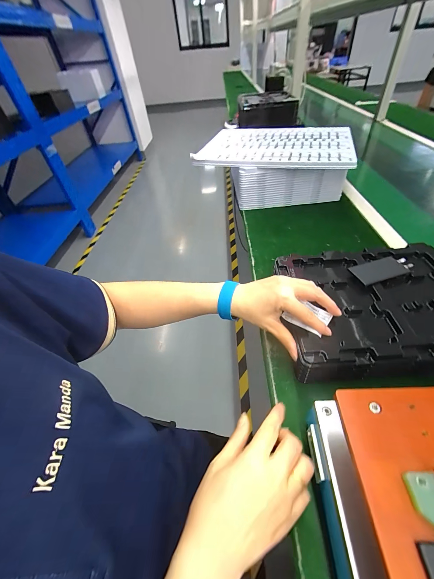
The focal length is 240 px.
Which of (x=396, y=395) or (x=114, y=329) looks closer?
(x=396, y=395)

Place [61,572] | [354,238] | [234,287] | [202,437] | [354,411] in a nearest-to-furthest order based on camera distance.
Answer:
1. [61,572]
2. [354,411]
3. [234,287]
4. [202,437]
5. [354,238]

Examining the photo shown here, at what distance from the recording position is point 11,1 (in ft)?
5.504

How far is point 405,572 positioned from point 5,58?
2.345 meters

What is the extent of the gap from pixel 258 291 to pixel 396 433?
20.7cm

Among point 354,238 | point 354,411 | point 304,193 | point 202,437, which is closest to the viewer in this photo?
point 354,411

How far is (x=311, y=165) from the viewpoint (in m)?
0.585

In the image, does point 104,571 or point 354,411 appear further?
point 354,411

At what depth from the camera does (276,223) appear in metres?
0.621

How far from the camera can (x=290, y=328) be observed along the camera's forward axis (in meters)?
0.323

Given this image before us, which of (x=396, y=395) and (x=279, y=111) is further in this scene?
(x=279, y=111)

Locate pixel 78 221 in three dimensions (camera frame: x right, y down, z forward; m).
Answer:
(-1.123, -0.549, 2.132)

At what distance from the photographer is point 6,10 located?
5.205 feet

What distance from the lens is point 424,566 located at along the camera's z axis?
119mm

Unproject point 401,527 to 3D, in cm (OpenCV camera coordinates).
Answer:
(11.3, 14.5, 13.2)

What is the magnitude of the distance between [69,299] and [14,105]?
6.659 ft

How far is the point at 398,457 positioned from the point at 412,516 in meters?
0.033

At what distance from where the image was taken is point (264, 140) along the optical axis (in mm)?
758

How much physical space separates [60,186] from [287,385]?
7.538 ft

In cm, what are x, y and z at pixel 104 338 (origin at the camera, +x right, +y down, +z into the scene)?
(-14.2, 6.5, 31.9)

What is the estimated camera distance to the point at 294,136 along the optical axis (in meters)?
0.751

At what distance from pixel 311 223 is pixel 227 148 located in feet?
1.164

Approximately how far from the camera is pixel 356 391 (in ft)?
0.641
